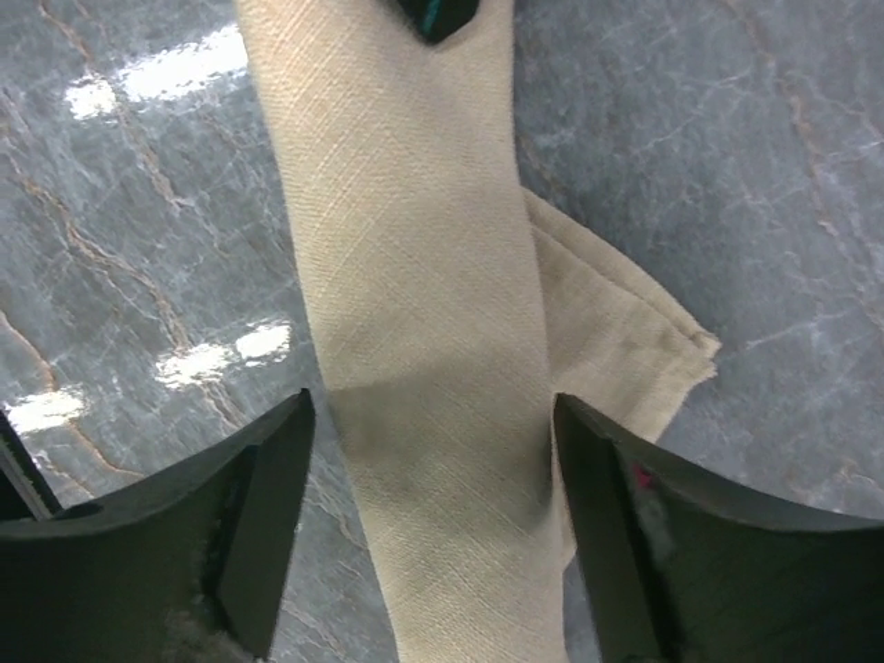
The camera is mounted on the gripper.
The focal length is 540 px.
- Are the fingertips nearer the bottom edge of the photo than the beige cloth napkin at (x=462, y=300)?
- yes
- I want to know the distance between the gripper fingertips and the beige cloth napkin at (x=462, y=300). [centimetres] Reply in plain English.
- approx 3.8 cm
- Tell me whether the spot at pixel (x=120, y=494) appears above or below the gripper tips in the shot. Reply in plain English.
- The spot at pixel (x=120, y=494) appears below the gripper tips in the shot.
